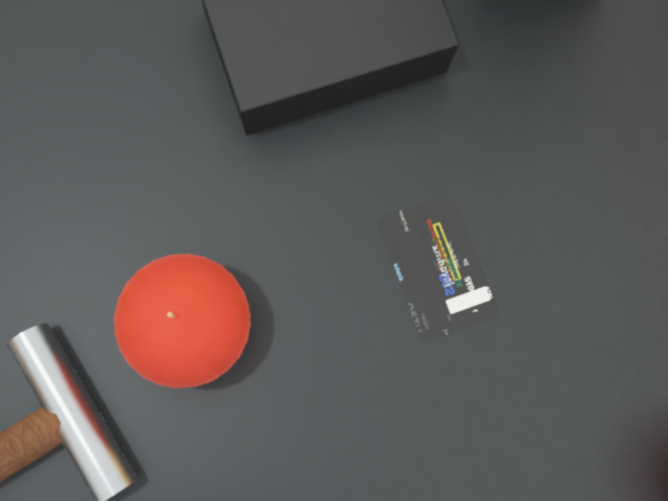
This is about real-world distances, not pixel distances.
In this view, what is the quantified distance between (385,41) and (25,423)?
1.032 ft

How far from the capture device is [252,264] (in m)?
0.494

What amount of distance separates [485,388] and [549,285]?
0.079 meters

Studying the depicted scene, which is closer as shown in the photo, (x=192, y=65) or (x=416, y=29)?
(x=416, y=29)

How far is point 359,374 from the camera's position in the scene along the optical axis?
0.486 m

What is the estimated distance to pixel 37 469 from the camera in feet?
1.538

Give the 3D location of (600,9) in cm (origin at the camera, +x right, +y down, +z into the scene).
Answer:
(18.5, -16.7, 53.2)

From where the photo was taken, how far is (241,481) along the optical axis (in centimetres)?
47.2

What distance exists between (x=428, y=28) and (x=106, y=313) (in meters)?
0.269

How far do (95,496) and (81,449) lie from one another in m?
0.028

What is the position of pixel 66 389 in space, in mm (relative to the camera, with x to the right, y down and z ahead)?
(-158, 82, 453)

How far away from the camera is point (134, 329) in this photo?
41.9 cm

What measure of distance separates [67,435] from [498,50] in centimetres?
37.1

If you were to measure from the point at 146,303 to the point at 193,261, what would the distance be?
0.120 ft

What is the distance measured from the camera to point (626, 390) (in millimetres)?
490

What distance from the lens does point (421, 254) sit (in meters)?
0.499

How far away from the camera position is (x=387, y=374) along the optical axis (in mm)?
486

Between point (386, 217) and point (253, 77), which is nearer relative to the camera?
point (253, 77)

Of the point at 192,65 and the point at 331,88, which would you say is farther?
the point at 192,65

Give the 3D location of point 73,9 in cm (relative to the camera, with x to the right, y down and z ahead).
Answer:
(-17.6, -16.2, 51.8)

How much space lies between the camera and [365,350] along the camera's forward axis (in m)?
0.488
